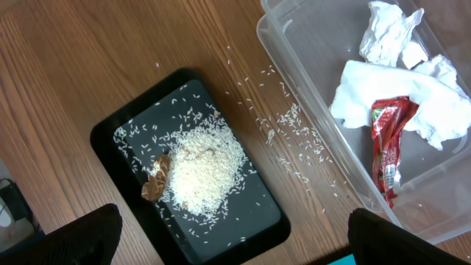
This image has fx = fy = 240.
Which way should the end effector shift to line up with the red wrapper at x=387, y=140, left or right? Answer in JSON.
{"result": "right"}

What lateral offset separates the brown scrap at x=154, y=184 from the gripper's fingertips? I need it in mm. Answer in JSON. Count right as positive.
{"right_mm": -119}

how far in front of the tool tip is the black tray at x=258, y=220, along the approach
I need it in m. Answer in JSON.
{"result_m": 0.195}

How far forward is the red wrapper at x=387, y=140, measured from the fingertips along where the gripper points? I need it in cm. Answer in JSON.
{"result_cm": 19.1}

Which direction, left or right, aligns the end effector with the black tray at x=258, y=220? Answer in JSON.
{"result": "right"}

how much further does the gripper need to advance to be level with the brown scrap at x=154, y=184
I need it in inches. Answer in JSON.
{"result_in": 8.2}

